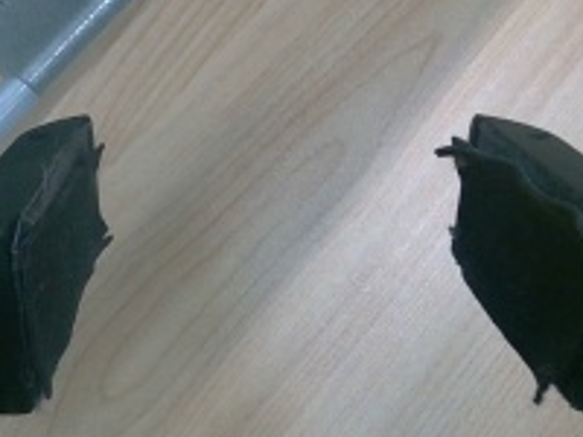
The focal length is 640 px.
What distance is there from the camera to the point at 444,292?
0.665 ft

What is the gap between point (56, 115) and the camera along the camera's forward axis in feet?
0.596

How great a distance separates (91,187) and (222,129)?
0.292 feet

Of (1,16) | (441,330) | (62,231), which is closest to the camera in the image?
(62,231)

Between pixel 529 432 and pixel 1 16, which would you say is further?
pixel 529 432

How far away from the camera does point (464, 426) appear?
0.658ft

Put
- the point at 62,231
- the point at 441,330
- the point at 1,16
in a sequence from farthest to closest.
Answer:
the point at 441,330 → the point at 1,16 → the point at 62,231

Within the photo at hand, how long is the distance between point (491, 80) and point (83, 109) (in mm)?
132

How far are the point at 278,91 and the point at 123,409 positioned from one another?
105 mm

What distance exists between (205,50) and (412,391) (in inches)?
4.79

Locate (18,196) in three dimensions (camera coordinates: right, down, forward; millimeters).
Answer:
(-36, -3, 80)

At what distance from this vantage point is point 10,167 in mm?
87

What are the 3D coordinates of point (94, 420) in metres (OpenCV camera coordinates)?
(-0.056, 0.057, 0.178)

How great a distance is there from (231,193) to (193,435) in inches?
2.78

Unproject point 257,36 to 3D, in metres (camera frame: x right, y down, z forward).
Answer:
(-0.011, -0.058, 0.197)

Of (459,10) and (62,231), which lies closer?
(62,231)

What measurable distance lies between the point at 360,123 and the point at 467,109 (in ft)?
0.122

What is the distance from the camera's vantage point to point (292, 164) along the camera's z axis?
19.6cm

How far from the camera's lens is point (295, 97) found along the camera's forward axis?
198 millimetres

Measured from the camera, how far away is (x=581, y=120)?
0.715ft

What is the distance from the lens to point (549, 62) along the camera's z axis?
217 mm

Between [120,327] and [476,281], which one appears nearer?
[476,281]

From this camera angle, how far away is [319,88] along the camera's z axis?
0.200 meters
